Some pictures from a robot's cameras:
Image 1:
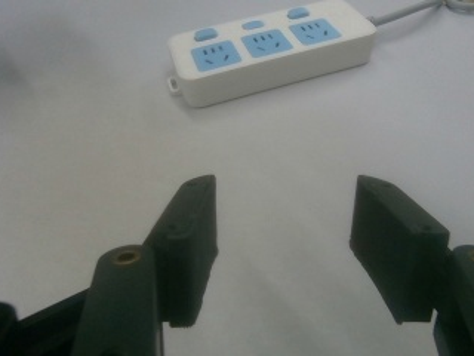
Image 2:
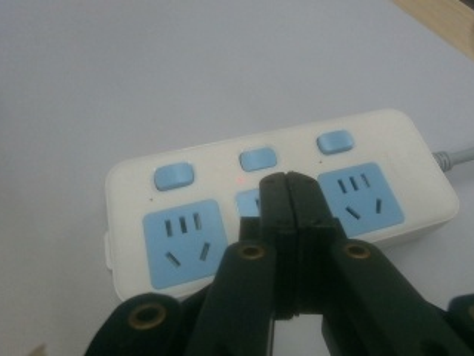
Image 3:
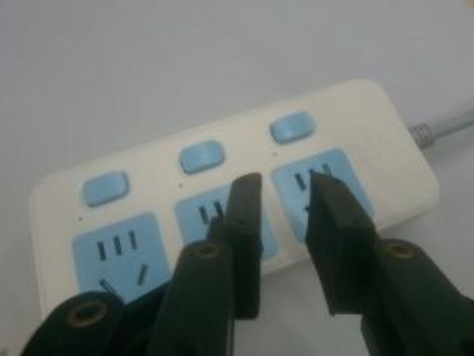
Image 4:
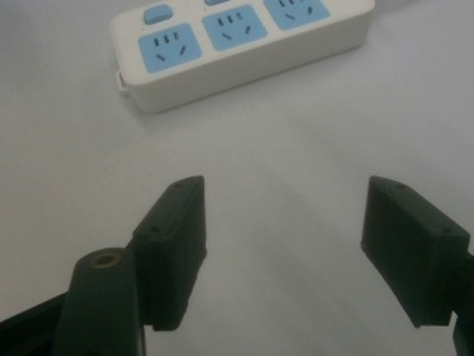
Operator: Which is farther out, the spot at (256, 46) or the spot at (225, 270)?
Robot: The spot at (256, 46)
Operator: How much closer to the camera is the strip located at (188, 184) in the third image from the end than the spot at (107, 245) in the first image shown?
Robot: 0.038 m
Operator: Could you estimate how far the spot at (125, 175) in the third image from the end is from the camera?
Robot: 0.158 m
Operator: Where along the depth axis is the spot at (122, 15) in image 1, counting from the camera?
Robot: 0.370 m
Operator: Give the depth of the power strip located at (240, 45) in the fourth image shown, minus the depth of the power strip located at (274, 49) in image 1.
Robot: -0.054 m
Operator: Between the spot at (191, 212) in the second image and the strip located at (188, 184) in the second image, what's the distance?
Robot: 0.015 m
